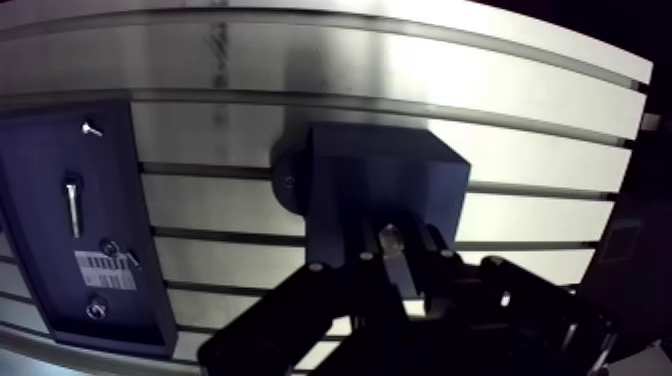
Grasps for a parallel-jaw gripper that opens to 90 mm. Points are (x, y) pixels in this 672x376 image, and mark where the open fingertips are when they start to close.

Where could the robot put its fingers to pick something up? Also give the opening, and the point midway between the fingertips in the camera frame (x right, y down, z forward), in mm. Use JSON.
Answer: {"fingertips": [[82, 302], [115, 309]], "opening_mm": 33, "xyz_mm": [-191, 98, 279]}

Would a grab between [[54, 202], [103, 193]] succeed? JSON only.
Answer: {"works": true}

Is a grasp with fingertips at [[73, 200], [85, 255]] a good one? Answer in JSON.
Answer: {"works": false, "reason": "finger_hits_object"}

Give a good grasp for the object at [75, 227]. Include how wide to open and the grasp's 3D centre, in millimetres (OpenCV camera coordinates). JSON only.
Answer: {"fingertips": [[59, 200], [94, 210]], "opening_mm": 32, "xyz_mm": [-178, 10, 238]}

